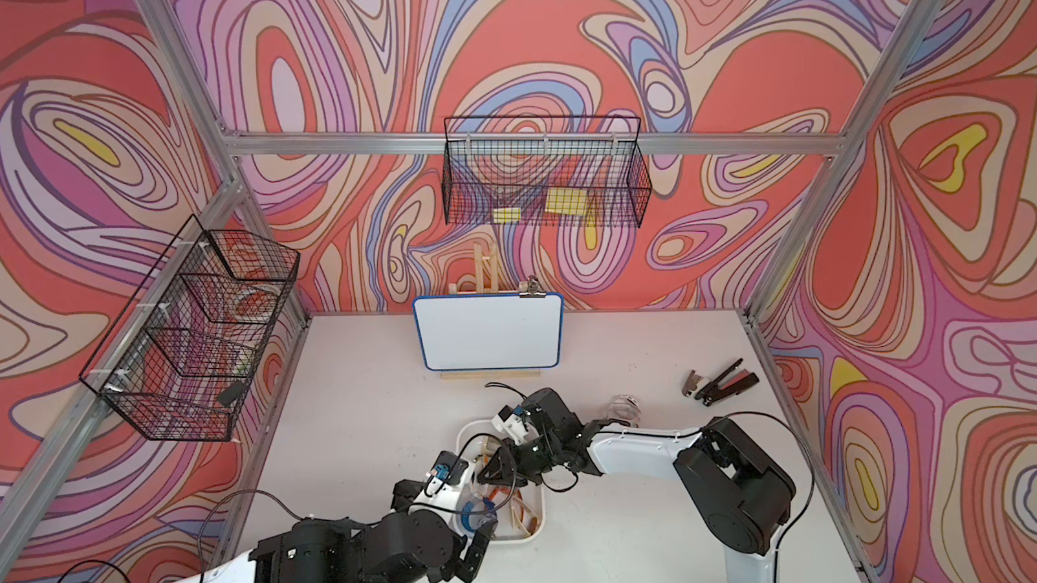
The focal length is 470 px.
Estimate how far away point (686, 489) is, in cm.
53.6
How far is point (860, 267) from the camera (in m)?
0.882
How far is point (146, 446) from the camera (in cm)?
74.8
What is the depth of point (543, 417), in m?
0.755
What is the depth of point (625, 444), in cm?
64.0
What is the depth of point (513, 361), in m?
1.049
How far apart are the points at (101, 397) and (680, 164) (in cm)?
105.2
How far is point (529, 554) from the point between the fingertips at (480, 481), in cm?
15.5
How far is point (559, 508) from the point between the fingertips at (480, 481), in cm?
16.7
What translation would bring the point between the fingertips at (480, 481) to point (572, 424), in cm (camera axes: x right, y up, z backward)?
15.6, 12.0, 10.9
